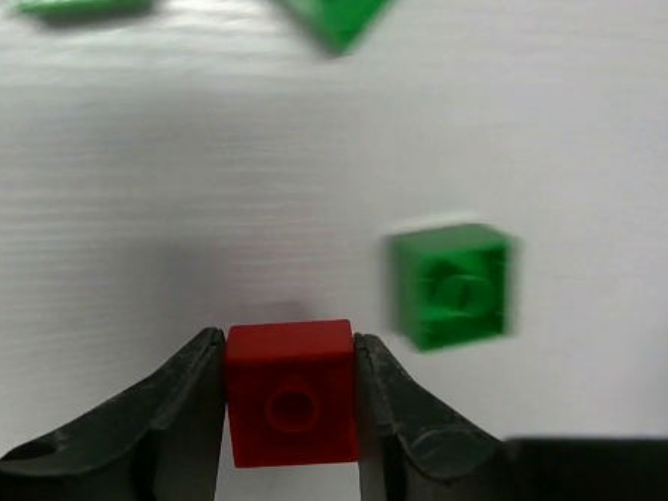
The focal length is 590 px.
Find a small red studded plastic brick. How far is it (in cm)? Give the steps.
Position in the image: (288, 372)
Endpoints: (287, 324), (294, 464)
Apparent span = sqrt((294 - 287)^2 + (464 - 324)^2) = 140 px
True span: about 3.5 cm
Distance = focal length * true span / apparent span = 590 * 3.5 / 140 = 14.8 cm
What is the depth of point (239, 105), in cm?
15.9
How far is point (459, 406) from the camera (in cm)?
21.2
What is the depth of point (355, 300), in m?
0.188
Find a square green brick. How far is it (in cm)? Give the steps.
Position in the image: (451, 273)
Endpoints: (449, 227), (458, 343)
Apparent span = sqrt((458 - 449)^2 + (343 - 227)^2) = 116 px
True span: about 3.5 cm
Distance = focal length * true span / apparent span = 590 * 3.5 / 116 = 17.8 cm
